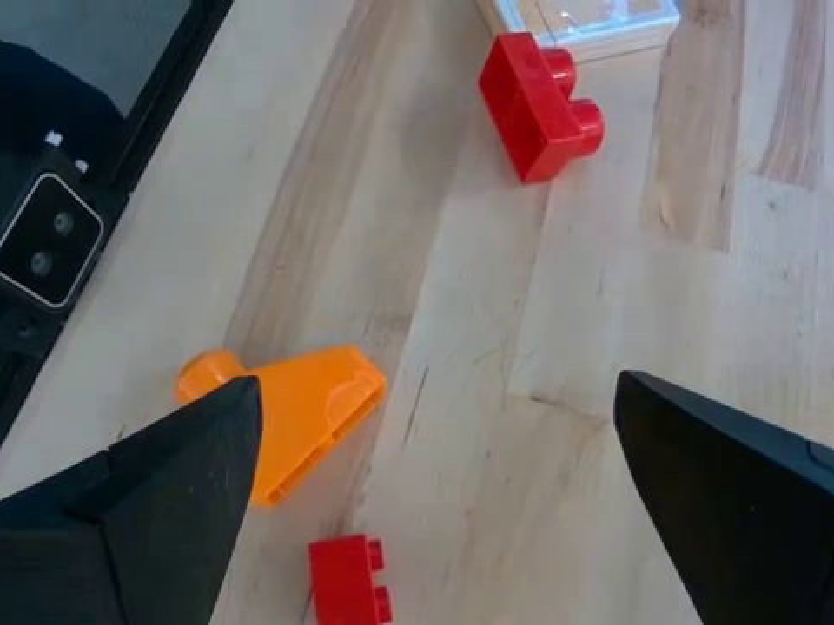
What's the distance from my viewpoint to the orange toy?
approximately 20.2 cm
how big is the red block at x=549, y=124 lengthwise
approximately 6.5 cm
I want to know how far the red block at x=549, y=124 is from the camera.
approximately 24.7 cm
